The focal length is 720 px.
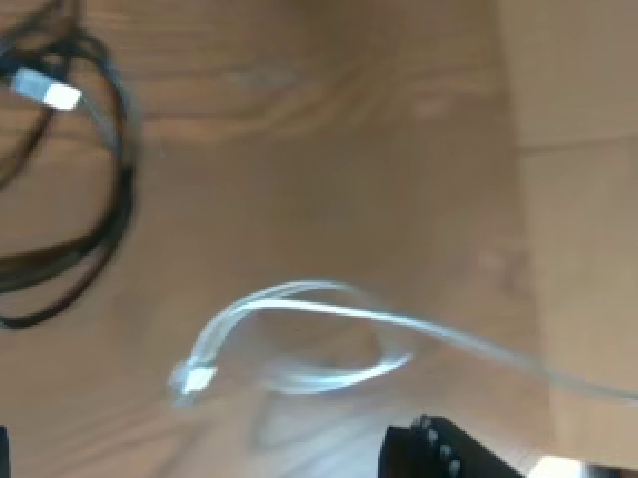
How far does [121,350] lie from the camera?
1.380 feet

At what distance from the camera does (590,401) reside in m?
0.999

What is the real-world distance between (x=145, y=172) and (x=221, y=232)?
0.256 ft

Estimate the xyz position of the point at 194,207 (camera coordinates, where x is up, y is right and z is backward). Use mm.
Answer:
(21, -85, -478)

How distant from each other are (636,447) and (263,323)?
2.125ft

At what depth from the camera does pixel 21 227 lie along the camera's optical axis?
36.8 centimetres

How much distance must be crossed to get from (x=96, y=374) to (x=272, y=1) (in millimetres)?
320

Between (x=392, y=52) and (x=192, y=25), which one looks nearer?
(x=192, y=25)

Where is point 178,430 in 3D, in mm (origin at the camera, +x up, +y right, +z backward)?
(-122, -91, -458)

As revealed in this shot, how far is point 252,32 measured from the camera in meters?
0.538

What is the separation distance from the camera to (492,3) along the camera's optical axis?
36.79 inches

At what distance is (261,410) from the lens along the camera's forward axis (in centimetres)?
52.7

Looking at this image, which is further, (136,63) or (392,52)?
(392,52)

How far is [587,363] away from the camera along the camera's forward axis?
0.987m

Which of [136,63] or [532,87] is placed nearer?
[136,63]

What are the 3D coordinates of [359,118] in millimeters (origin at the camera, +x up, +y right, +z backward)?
(108, 33, -658)

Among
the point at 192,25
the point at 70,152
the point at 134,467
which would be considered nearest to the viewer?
the point at 70,152

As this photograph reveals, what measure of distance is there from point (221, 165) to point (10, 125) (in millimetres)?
168

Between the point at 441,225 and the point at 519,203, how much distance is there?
221 mm

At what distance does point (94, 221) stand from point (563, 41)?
0.698 m

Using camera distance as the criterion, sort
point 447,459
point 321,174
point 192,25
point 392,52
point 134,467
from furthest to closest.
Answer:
point 392,52 > point 321,174 > point 192,25 > point 134,467 > point 447,459

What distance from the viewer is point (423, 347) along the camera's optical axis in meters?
0.733

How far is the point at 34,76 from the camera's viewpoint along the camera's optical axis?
36.4 cm
